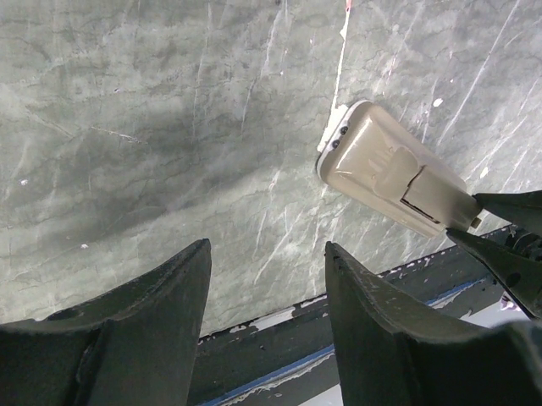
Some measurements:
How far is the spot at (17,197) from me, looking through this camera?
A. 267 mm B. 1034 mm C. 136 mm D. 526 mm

C

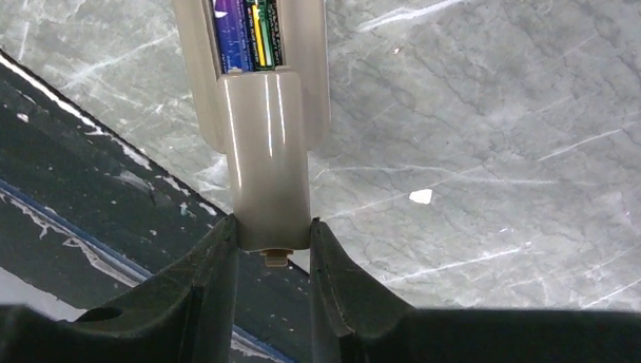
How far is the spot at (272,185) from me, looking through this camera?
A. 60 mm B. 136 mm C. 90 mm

B

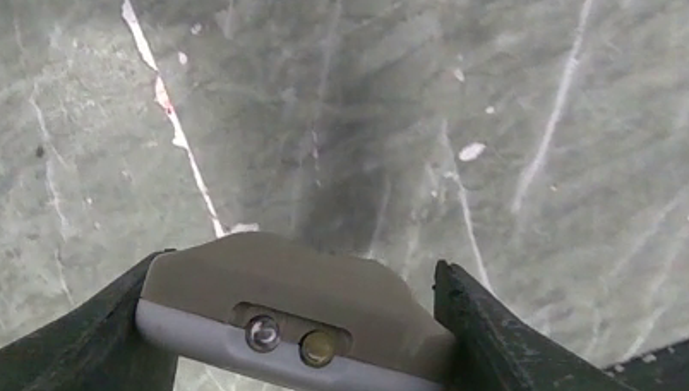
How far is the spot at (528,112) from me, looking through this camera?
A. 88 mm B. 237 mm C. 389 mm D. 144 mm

B

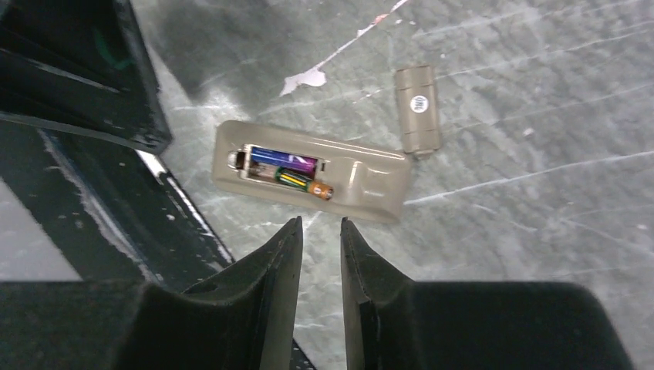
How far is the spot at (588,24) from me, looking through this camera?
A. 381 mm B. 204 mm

B

